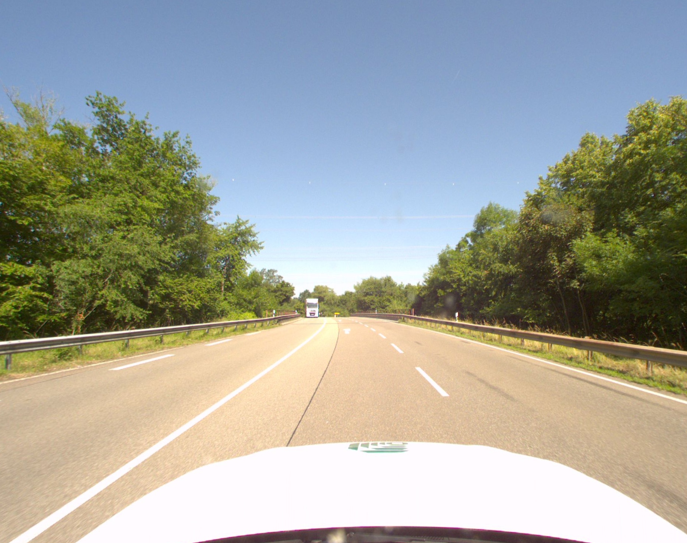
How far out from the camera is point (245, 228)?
45.3 metres

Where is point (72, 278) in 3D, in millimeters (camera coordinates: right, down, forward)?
(-12643, 408, 18403)

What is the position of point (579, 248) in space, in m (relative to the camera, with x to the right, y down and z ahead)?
(9.44, -0.89, 14.02)

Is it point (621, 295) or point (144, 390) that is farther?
point (621, 295)

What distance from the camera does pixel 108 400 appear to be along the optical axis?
6.37m

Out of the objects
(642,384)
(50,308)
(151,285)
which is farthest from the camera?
(151,285)

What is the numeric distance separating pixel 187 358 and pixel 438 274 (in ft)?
91.9

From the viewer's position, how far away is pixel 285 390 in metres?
6.55

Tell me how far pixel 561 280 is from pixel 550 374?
13.5m

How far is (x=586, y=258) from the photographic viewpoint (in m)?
13.9

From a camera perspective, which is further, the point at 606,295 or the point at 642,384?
the point at 606,295

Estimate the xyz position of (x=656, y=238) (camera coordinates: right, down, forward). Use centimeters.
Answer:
(1225, -127, 1353)

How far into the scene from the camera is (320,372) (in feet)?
27.7

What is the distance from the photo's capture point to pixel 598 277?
14.2 metres

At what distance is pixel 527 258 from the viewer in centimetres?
1833

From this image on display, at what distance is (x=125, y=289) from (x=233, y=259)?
25.2m

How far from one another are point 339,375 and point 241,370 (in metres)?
2.53

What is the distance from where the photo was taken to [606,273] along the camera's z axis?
1317cm

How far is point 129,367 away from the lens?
9.87 metres

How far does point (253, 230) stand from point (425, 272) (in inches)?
823

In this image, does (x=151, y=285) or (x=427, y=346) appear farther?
(x=151, y=285)

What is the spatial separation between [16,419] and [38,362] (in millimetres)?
7510

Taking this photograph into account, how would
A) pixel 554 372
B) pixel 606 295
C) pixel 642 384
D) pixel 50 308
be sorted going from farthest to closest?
pixel 50 308, pixel 606 295, pixel 554 372, pixel 642 384
